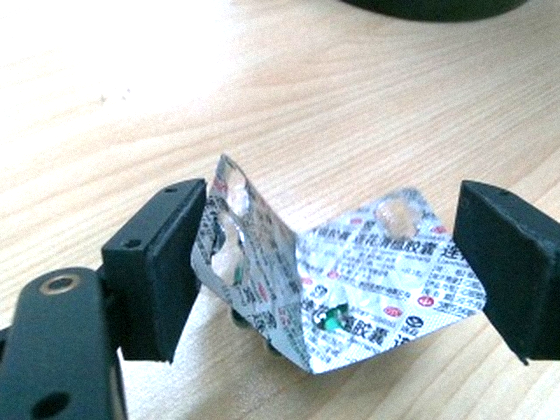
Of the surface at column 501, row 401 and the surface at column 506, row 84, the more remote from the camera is the surface at column 506, row 84.
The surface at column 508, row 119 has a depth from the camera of 16.9 cm.
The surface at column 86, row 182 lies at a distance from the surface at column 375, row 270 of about 11.2 cm.
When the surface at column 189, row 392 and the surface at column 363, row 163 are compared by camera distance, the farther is the surface at column 363, row 163.
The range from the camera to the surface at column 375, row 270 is 9.9 cm.
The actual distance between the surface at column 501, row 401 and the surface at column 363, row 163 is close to 9.6 cm.
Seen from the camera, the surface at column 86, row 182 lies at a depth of 14.8 cm.
